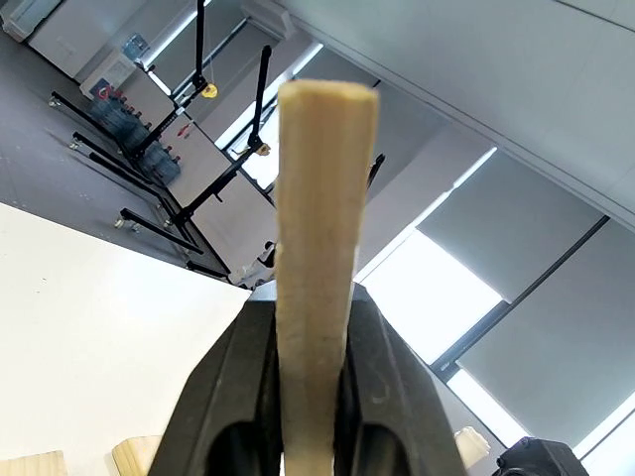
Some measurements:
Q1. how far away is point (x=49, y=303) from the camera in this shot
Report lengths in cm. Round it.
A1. 31

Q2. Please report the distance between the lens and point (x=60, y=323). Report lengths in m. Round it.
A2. 0.30

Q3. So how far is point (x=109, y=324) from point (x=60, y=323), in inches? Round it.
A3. 2

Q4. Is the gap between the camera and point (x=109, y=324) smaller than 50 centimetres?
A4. yes

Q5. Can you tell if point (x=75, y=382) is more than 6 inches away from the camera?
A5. yes

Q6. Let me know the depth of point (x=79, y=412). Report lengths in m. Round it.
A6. 0.25

